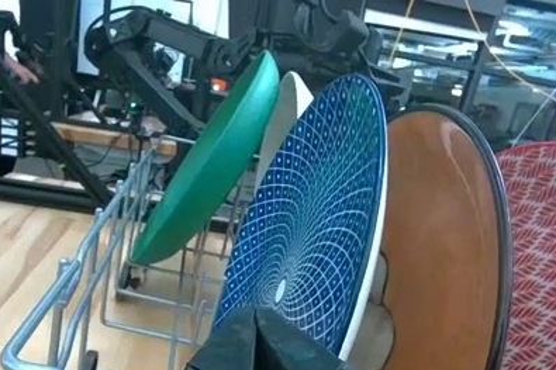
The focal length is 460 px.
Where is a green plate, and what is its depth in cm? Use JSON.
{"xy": [228, 142], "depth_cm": 37.3}
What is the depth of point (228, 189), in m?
0.388
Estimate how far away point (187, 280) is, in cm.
55.9
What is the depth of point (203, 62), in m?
0.709
